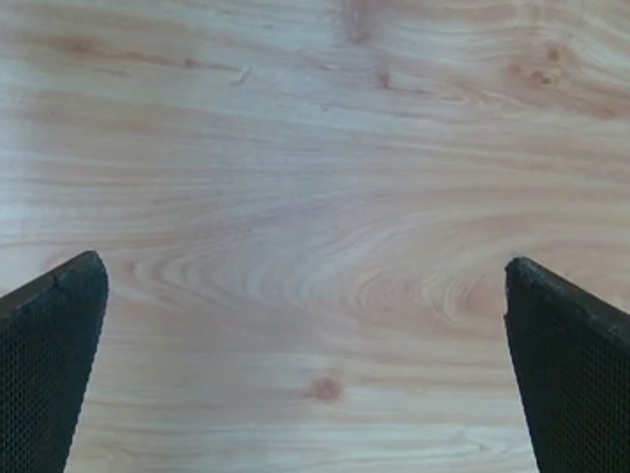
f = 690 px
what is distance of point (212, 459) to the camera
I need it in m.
approx. 0.313 meters
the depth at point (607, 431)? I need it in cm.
approx. 10.1 centimeters
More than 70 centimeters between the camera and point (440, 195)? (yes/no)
no
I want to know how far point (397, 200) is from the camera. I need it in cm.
approx. 29.2 centimeters
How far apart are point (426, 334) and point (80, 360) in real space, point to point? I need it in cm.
approx. 21.4 centimeters
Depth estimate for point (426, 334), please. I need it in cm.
approx. 32.4 centimeters
